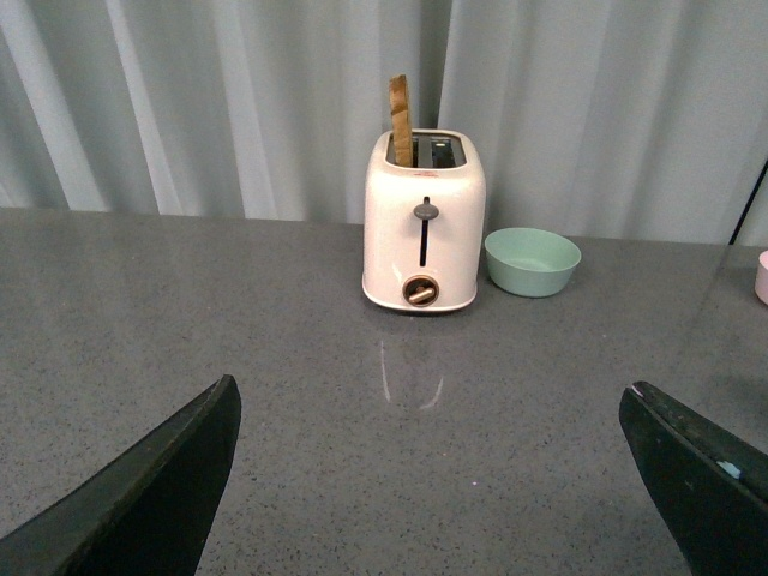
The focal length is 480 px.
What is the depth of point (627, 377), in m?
0.47
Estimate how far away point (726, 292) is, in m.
0.62
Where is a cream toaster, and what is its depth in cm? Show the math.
Pixel: (425, 209)
Edges: (365, 218), (483, 223)
Span in pixels = √((483 - 365)² + (223 - 218)²) = 118 px
Physical span ≈ 12.4 cm
Distance = focal length · physical span / span in pixels = 480 · 12.4 / 118 = 50.4 cm
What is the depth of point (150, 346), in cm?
50.5
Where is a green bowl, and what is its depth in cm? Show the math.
Pixel: (523, 275)
Edges: (487, 262), (579, 262)
Span in pixels = 579 - 487 = 92 px
Physical span ≈ 11.4 cm
Distance = focal length · physical span / span in pixels = 480 · 11.4 / 92 = 59.5 cm
